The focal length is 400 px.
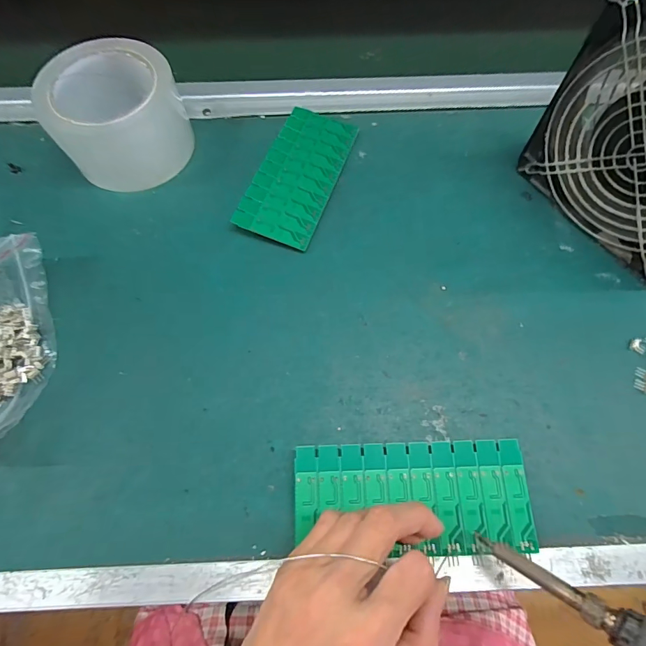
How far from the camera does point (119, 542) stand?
0.774 ft

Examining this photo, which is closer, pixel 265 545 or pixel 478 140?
pixel 265 545

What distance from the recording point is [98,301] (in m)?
0.29

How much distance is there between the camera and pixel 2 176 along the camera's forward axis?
1.170ft

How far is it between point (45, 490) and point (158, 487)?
7.3 centimetres

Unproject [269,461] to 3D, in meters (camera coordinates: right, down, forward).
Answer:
(-0.034, 0.089, 0.254)

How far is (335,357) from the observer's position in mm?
278

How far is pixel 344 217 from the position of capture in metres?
0.33

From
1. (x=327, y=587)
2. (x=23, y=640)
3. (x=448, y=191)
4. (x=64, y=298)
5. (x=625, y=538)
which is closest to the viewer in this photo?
(x=327, y=587)

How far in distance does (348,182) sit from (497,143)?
0.14 metres

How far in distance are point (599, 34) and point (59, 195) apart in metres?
0.42

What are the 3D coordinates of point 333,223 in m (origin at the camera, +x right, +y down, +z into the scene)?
(0.009, -0.081, 0.324)

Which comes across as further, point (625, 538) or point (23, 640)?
point (23, 640)

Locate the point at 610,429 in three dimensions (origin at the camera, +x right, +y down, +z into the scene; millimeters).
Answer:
(187, 69, 258)

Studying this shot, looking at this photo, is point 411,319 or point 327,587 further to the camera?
point 411,319

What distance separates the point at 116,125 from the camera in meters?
0.31

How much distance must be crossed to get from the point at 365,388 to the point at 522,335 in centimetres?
12.1

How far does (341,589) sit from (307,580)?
0.057ft

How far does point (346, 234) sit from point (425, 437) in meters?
0.17

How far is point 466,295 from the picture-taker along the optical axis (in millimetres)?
299

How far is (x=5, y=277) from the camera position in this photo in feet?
0.96

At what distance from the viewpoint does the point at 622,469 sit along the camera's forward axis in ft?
0.82

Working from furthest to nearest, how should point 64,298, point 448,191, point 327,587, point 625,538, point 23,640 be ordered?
point 23,640
point 448,191
point 64,298
point 625,538
point 327,587
